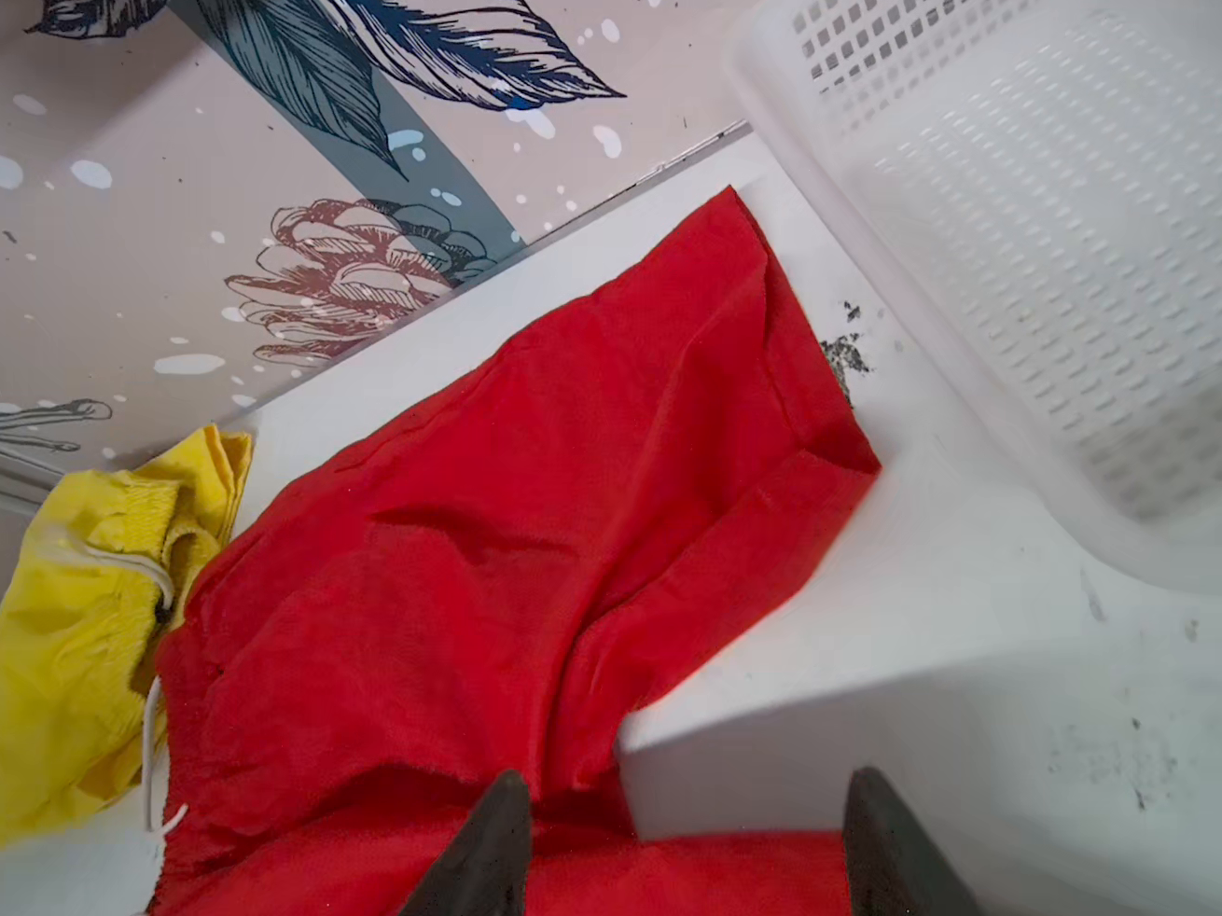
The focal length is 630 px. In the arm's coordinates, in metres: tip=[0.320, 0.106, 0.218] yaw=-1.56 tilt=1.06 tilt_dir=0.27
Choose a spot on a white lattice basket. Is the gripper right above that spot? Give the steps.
White lattice basket: pixel (1180, 143)
Going straight down, the gripper lands at: (896, 821)
Error right in the picture ~ 0.194 m
Error up in the picture ~ 0.281 m
Picture right, in the arm's axes = (cos(yaw), sin(yaw)) = (cos(-1.56), sin(-1.56)) = (0.011, -1.000)
Picture up, in the arm's axes = (-sin(yaw), cos(yaw)) = (1.000, 0.011)
Move = error right * picture right + error up * picture up = 0.194 * (0.011, -1.000) + 0.281 * (1.000, 0.011) = (0.283, -0.191) m
New position = tip + move = (0.320, 0.106) + (0.283, -0.191) = (0.603, -0.085) m
Length of the move = sqrt(0.283**2 + (-0.191)**2) = 0.341 m
Lined up (within 0.02 m)? 0.341 >= 0.02, so no
